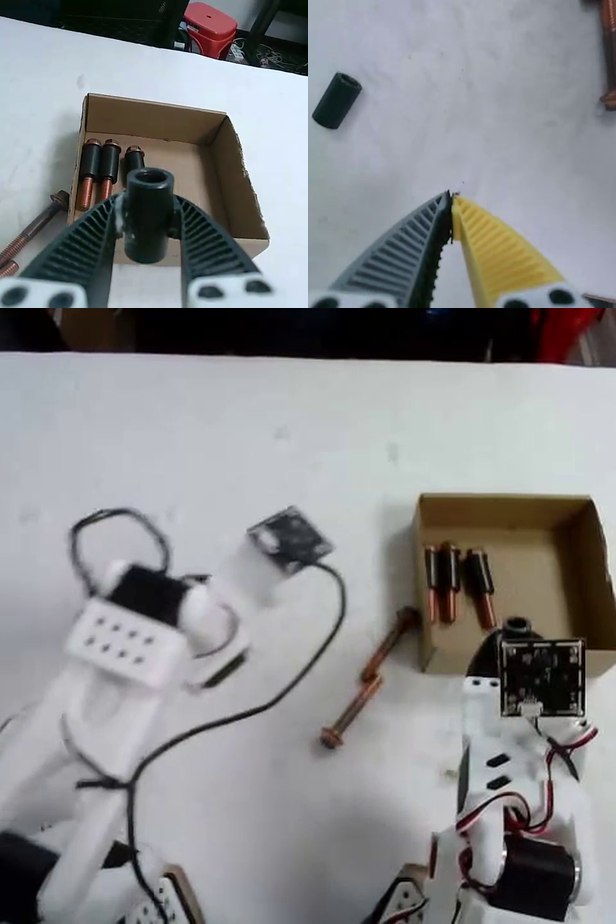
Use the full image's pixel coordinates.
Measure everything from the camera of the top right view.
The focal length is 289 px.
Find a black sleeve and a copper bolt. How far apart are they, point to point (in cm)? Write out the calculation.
Black sleeve: pixel (335, 101), depth ≈ 20.7 cm
Copper bolt: pixel (612, 54), depth ≈ 18.2 cm
Difference across the image ≈ 18.6 cm
Depth difference = 20.7 − 18.2 = 2.5 cm
Distance = √(difference across the image² + depth difference²) = √(18.6² + 2.5²) = 18.8 cm
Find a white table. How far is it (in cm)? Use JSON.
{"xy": [478, 127], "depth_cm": 21.3}
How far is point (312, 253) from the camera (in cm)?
25.6
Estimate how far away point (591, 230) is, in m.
0.214
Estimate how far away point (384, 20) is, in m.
0.209
